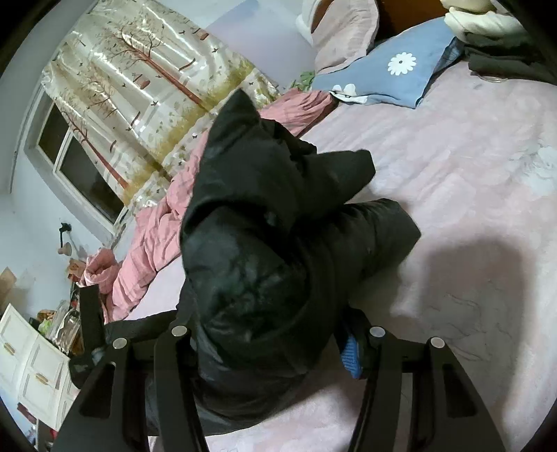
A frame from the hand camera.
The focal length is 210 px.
What depth would a depth sensor at the camera report for point (303,402)? In mm, please.
110 mm.

Which one is more in the foreground, point (326,118) or point (244,307)?
Point (244,307).

What's the depth of point (189,130) in this frame? In mm, please.
1036 mm.

From this vantage point, how far off is point (201,120)? In mm, please.
1040 mm.

How far back from the lens is point (284,298)? In mm, please.
73 mm.

Please report the distance between the lens and point (211,274). In mm, please.
73 mm.

how far between point (244,307) and point (201,120)
In mm, please.
1255 mm.

